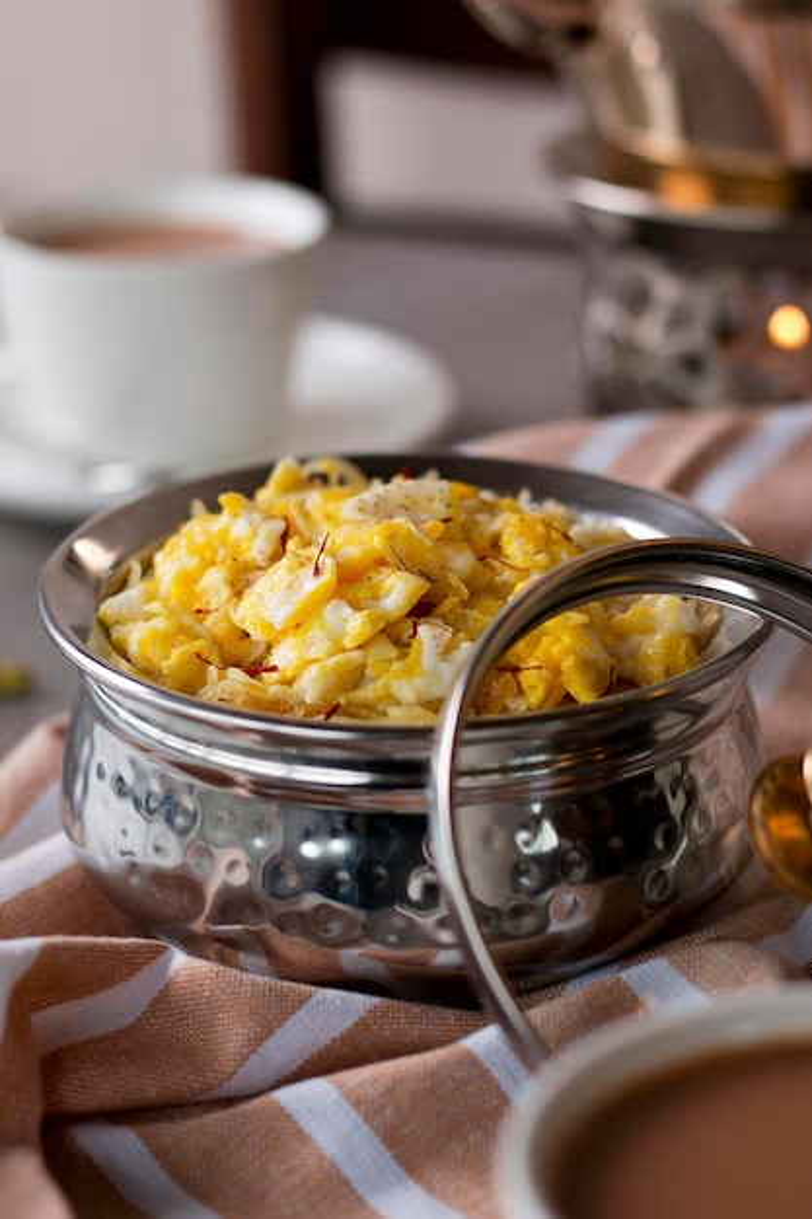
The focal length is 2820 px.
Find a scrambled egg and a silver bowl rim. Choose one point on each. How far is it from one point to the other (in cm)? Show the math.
Scrambled egg: pixel (382, 598), depth ≈ 52.7 cm
Silver bowl rim: pixel (172, 507), depth ≈ 59.3 cm
Offset across the image ≈ 4.9 cm
Depth offset = 59.3 - 52.7 = 6.6 cm
Total distance = √(offset across the image² + depth offset²) = √(4.9² + 6.6²) = 8.2 cm
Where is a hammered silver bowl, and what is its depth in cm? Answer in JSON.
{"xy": [363, 791], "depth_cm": 49.5}
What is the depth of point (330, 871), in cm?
50.4
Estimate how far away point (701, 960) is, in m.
0.515
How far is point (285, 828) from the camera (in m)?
0.506
